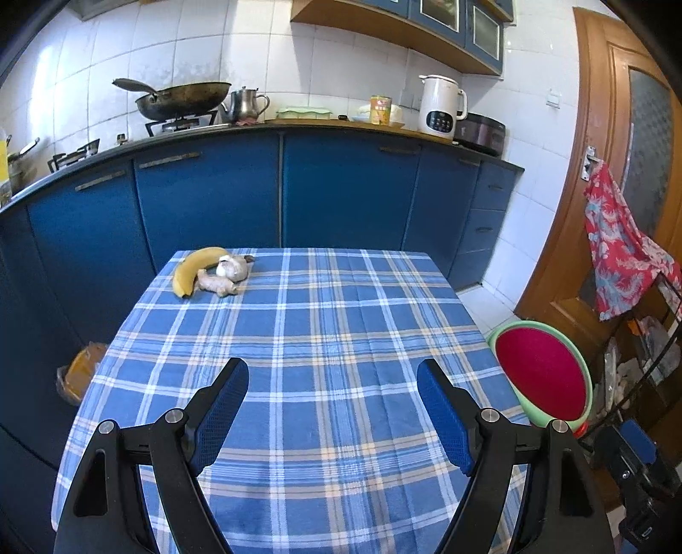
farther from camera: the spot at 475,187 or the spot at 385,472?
The spot at 475,187.
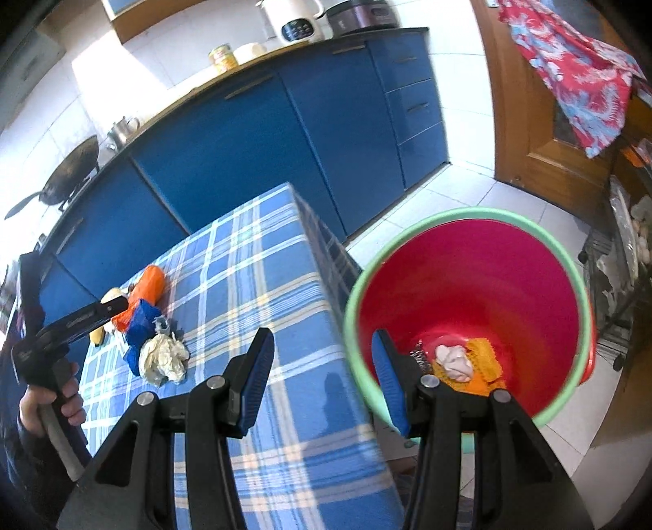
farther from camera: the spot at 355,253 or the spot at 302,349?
The spot at 355,253.
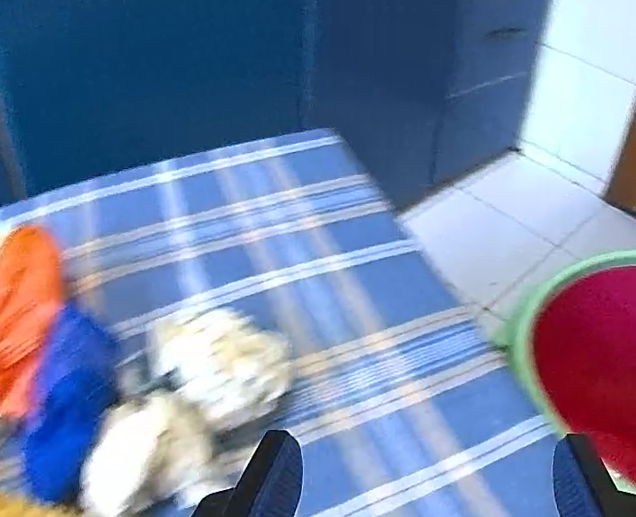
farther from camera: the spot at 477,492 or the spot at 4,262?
The spot at 4,262.
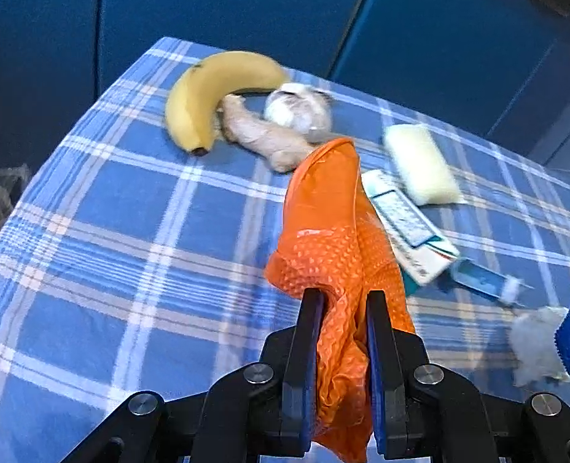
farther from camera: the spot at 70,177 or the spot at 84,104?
The spot at 84,104.
